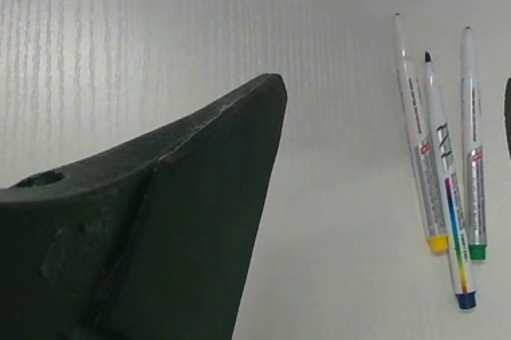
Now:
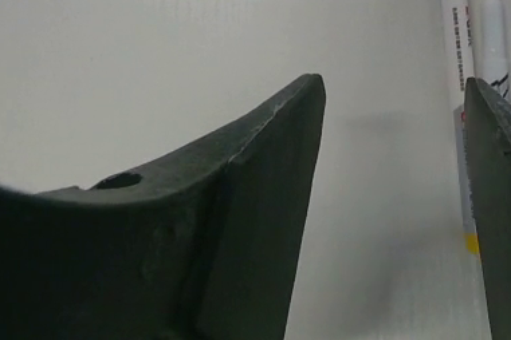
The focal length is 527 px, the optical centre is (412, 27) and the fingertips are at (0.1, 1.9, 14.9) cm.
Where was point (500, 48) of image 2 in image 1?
[440, 106]
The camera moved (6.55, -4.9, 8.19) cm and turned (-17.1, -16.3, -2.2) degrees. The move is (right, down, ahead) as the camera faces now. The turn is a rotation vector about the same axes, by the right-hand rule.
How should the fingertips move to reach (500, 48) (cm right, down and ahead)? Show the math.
Match in image 1: (440, 106)
Lens distortion: small
Corrected for the turn = (440, 106) rotated by (17.1, 16.3, 2.2) degrees = (598, -49)
Disparity in x = 598 − 500 = 98 px
Pixels from centre = 598 − 412 = 186 px
Depth = (focal length × move right − pixels from centre × move ahead) / disparity = (527 × 6.55 − 186 × 8.19) / 98 = (3451.85 − 1523.34) / 98 = 1928.51 / 98 = 19.7 cm
Right of the camera = (x − centre x) × depth / focal length = (500 − 412) × 19.7 / 527 = 3.3 cm
Down from the camera = (y − centre y) × depth / focal length = (48 − 27) × 19.7 / 527 = 0.8 cm
Offset = (right, down, depth) − fingertips = (3.3, 0.8, 19.7) − (0.1, 1.9, 14.9) = (3.2, -1.1, 4.8) cm
Between the fingers? no
